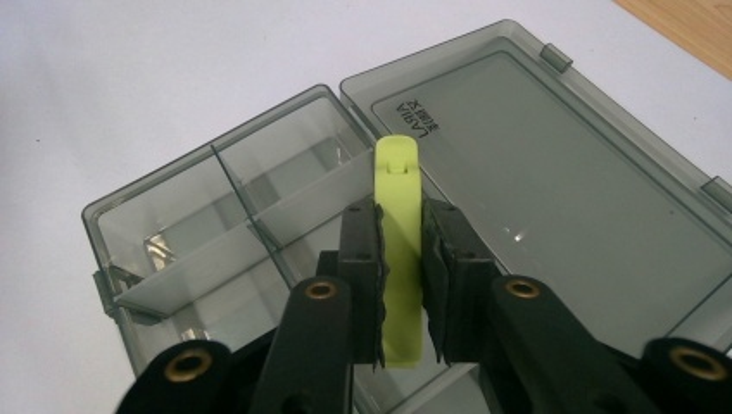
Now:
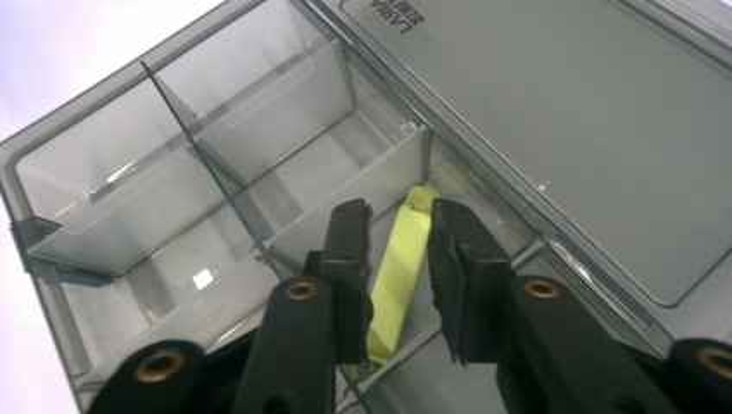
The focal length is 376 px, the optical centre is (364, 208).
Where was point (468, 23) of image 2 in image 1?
[472, 129]
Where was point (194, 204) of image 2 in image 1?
[238, 262]
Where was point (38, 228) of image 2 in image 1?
[116, 276]
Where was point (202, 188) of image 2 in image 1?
[247, 251]
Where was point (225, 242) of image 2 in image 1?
[259, 294]
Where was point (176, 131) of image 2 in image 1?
[223, 193]
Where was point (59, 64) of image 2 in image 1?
[120, 118]
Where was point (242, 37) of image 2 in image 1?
[290, 126]
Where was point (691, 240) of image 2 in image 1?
[632, 330]
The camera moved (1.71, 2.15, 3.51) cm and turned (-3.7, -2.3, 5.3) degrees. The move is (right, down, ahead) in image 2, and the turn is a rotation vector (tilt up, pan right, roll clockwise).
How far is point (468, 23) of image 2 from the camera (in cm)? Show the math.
Same point in image 1: (472, 129)
Lens distortion: small
Corrected for the turn = (472, 129) rotated by (3.7, 2.3, -5.3) degrees = (481, 91)
Shift in y = 91 - 23 = 68 px
Pixels from centre = 91 - 208 = -117 px
Depth = (focal length * move down - pixels from centre * move ahead) / shift = (376 * 2.15 - (-117) * 3.51) / 68 = (808.4 - (-410.67)) / 68 = 1219.07 / 68 = 17.9 cm
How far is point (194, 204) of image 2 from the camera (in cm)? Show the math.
Same point in image 1: (238, 262)
Lens distortion: small
Corrected for the turn = (238, 262) rotated by (3.7, 2.3, -5.3) degrees = (260, 247)
Shift in x = 260 - 194 = 66 px
Pixels from centre = 260 - 364 = -104 px
Depth = (focal length * move right - pixels from centre * move ahead) / shift = (376 * 1.71 - (-104) * 3.51) / 66 = (642.96 - (-365.04)) / 66 = 1008 / 66 = 15.3 cm
